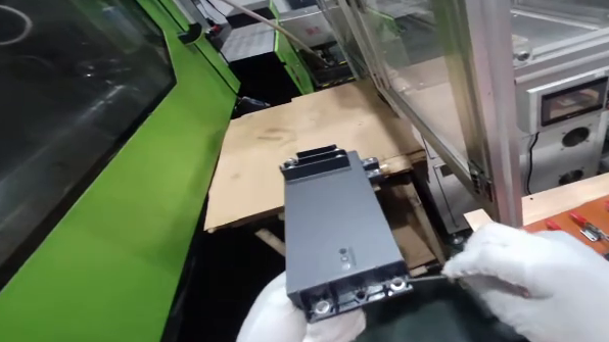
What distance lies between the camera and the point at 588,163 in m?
1.052

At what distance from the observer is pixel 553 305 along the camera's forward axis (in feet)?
0.601

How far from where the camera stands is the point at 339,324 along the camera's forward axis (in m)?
0.288

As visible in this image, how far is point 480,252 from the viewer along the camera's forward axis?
207 millimetres

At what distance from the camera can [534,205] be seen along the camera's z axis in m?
0.758

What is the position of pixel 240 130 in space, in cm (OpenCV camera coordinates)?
(-19.4, -17.3, 107.7)

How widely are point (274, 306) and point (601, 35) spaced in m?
0.361

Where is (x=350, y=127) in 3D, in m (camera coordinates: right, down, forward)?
(0.114, -0.146, 0.827)

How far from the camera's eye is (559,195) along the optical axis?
0.752 metres

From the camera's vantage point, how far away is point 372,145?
28.89 inches

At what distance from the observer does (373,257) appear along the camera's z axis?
266 millimetres

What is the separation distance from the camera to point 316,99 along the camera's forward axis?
3.422 feet

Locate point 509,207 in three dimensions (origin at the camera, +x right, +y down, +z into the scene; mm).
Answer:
(229, 60, 342)
